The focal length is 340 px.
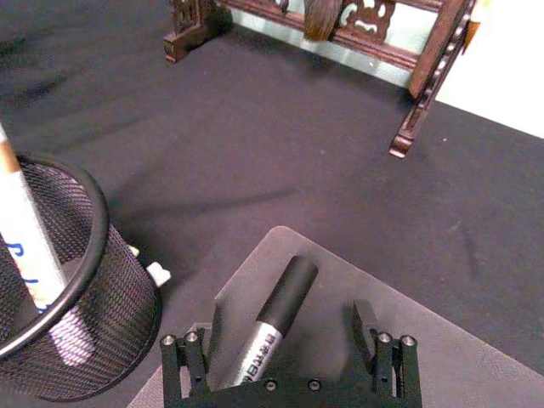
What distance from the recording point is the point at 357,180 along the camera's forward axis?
0.265 metres

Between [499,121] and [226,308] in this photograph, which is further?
[499,121]

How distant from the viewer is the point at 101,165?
0.873 feet

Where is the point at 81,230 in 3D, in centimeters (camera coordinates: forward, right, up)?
(18.4, -10.4, -1.5)

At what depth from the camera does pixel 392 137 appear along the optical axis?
297mm

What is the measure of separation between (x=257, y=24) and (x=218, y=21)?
0.158ft

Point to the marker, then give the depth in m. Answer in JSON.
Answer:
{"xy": [274, 316], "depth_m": 0.184}

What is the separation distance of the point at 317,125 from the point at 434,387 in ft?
0.709

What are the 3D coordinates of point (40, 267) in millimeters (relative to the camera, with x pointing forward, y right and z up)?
(143, -99, -27)

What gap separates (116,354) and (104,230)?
7.6 centimetres

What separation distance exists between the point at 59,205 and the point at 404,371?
169mm

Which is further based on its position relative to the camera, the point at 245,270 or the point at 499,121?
the point at 499,121

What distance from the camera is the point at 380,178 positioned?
10.55 inches

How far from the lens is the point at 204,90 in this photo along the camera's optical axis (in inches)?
12.92

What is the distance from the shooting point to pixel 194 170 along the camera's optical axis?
0.267 meters

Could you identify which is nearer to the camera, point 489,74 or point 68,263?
point 68,263

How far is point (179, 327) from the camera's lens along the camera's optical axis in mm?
195

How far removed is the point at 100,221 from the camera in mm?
122
